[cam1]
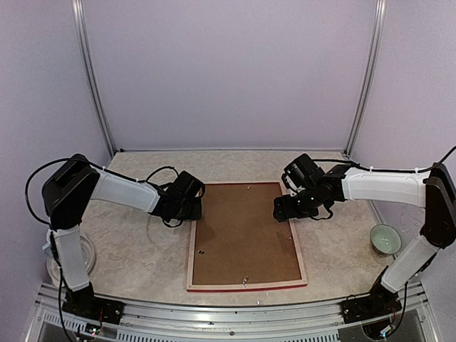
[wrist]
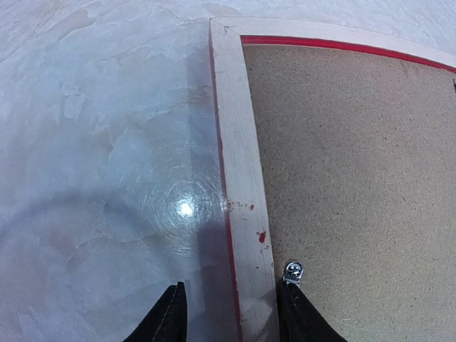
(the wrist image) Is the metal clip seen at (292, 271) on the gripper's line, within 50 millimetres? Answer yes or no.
yes
